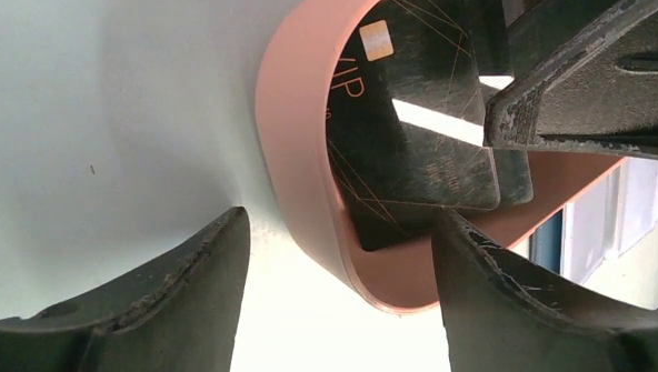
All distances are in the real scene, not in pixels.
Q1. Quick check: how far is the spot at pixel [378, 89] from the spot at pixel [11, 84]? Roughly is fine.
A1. Around 4 inches.

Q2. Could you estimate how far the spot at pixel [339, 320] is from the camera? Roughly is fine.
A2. Around 8 inches.

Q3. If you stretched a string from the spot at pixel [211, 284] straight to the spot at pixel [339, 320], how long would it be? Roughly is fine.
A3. Around 4 inches.

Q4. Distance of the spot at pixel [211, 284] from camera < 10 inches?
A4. Yep.

